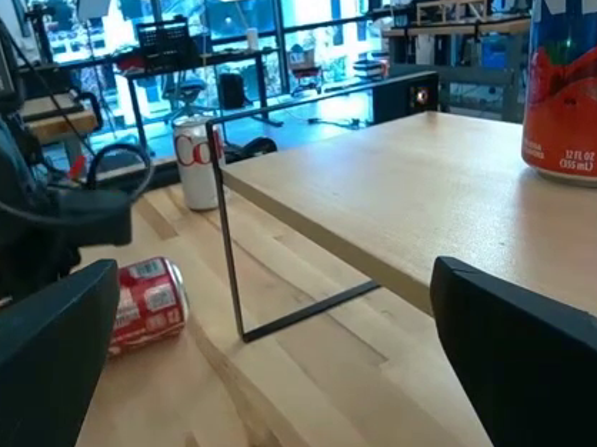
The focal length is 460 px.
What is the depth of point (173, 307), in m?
0.383
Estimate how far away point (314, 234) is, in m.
0.233
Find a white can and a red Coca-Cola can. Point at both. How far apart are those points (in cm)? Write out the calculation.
White can: pixel (192, 147), depth ~ 64.0 cm
Red Coca-Cola can: pixel (150, 320), depth ~ 37.5 cm
Gap across the image ~ 17.3 cm
Depth gap = 64.0 - 37.5 = 26.5 cm
Distance = sqrt(gap across the image**2 + depth gap**2) = sqrt(17.3**2 + 26.5**2) = 31.6 cm
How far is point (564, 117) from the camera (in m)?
0.208
